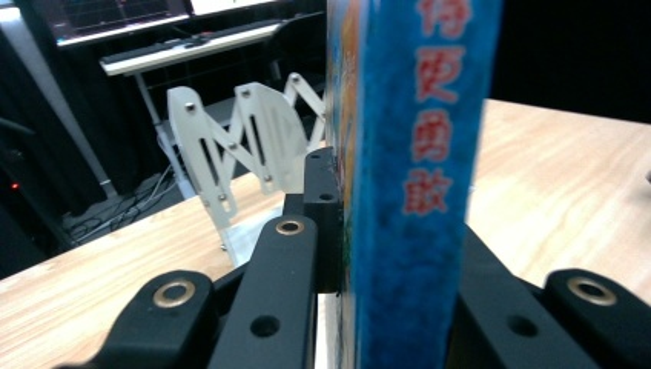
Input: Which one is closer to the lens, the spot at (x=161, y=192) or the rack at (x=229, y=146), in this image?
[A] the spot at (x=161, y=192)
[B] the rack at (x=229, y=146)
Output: B
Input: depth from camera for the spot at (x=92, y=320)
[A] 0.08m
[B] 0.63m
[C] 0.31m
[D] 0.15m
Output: C
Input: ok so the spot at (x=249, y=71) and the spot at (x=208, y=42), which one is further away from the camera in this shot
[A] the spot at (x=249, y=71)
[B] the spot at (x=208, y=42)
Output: A
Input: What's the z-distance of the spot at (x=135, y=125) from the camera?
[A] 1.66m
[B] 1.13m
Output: A
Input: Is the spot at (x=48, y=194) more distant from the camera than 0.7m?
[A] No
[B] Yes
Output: B
